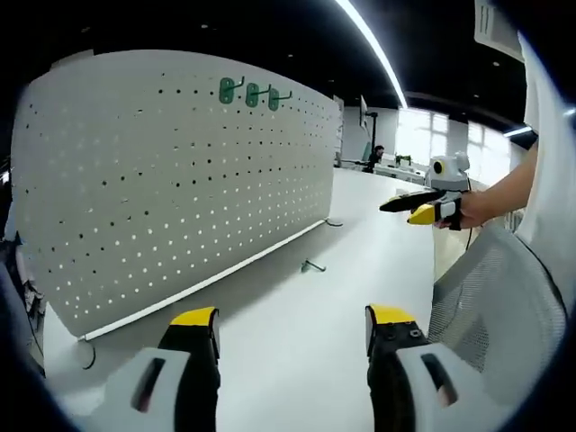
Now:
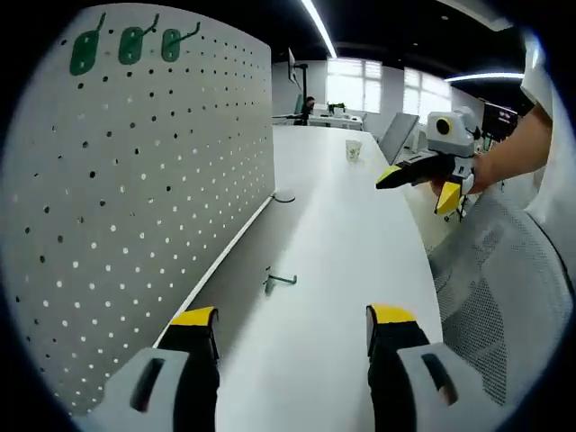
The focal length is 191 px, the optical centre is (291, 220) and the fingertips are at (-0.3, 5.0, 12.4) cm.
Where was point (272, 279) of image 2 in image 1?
[308, 264]
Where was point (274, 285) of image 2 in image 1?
[308, 268]
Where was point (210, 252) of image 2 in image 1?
[256, 244]
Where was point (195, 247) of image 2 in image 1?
[244, 238]
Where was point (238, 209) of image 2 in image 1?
[291, 221]
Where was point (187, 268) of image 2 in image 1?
[233, 249]
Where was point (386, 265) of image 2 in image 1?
[397, 278]
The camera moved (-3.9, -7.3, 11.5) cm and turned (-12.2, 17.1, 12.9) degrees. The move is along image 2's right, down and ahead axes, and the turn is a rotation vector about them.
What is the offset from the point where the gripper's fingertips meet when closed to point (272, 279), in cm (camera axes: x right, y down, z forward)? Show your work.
Match in image 1: (308, 264)
Lens distortion: small
Without the rotation = (308, 264) rotated by (12.2, -17.1, -12.9) degrees = (256, 225)
Parallax in y = 225 - 279 = -54 px
Pixels from centre = 225 - 220 = 5 px
Depth = (focal length · move down - pixels from centre · move ahead) / parallax = (191 · (-7.3) - 5 · 11.5) / (-54) = (-1394.3 - 57.5) / (-54) = -1451.8 / (-54) = 26.9 cm
Right of the camera ≈ -2.7 cm
Down from the camera ≈ 8.6 cm
From the fingertips = (right, down, depth) - fingertips = (-2.7, 8.6, 26.9) - (-0.3, 5.0, 12.4) = (-2.4, 3.6, 14.5) cm
Between the fingers? no
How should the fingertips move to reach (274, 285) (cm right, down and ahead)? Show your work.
Match in image 1: (308, 268)
Lens distortion: small
Without the rotation = (308, 268) rotated by (12.2, -17.1, -12.9) degrees = (257, 228)
Parallax in y = 228 - 285 = -57 px
Pixels from centre = 228 - 220 = 8 px
Depth = (focal length · move down - pixels from centre · move ahead) / parallax = (191 · (-7.3) - 8 · 11.5) / (-57) = (-1394.3 - 92) / (-57) = -1486.3 / (-57) = 26.1 cm
Right of the camera ≈ -2.4 cm
Down from the camera ≈ 9.3 cm
From the fingertips = (right, down, depth) - fingertips = (-2.4, 9.3, 26.1) - (-0.3, 5.0, 12.4) = (-2.1, 4.3, 13.7) cm
Between the fingers? no
